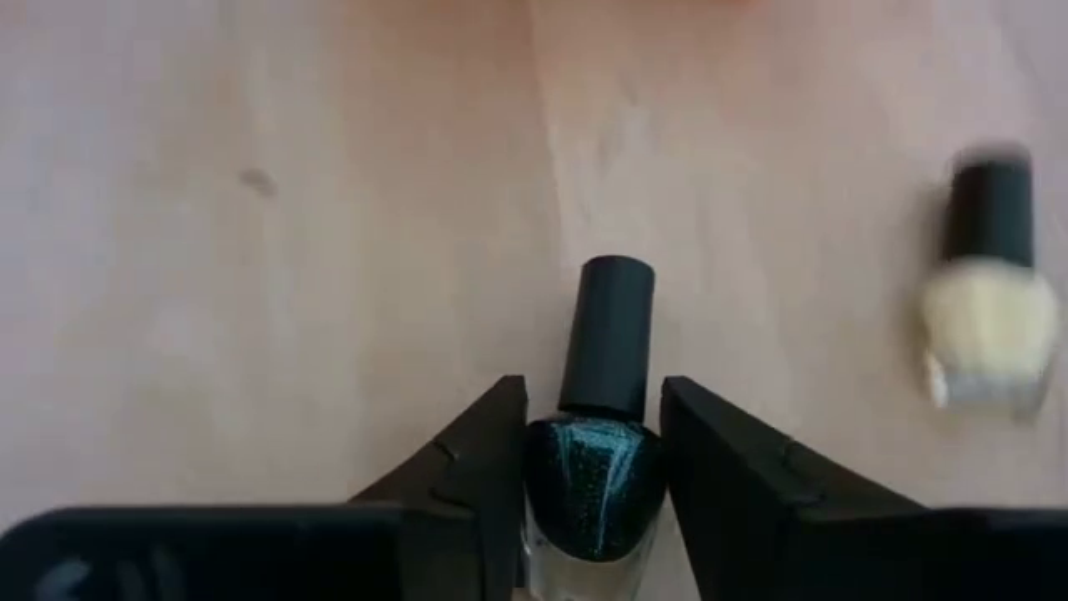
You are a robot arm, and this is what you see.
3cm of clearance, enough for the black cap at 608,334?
yes
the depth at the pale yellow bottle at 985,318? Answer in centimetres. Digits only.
10.9
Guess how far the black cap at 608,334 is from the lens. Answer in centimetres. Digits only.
9.3
